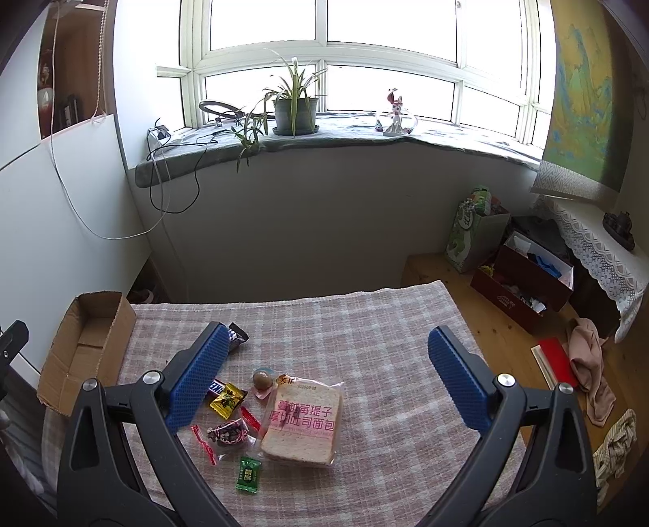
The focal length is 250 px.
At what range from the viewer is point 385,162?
0.69 m

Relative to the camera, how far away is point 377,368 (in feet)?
1.08

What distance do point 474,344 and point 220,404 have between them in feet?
1.28

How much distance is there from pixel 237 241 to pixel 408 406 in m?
0.68

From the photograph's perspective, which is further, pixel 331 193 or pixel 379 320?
pixel 331 193

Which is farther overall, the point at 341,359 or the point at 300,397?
the point at 341,359

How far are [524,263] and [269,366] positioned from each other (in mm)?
785

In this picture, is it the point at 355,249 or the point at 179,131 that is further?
the point at 179,131

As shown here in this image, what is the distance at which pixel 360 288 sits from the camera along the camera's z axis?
3.210ft

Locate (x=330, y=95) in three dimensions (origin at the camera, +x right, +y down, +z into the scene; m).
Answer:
(0.025, -0.908, 1.206)

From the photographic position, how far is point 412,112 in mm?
1302

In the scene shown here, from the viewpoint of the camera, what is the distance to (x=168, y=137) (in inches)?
25.93

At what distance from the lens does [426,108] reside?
1.29 meters

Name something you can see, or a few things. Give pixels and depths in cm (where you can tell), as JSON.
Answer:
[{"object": "checked pink-and-grey tablecloth", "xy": [365, 324], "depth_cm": 39.0}, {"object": "small green sweet", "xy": [248, 479]}, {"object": "yellow sachet", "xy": [228, 400], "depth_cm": 25.9}]

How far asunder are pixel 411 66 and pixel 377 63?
215mm

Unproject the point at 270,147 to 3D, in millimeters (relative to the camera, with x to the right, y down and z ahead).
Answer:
(-152, -295, 625)

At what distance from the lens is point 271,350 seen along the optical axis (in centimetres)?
35.2

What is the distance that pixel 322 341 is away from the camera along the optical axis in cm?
36.8
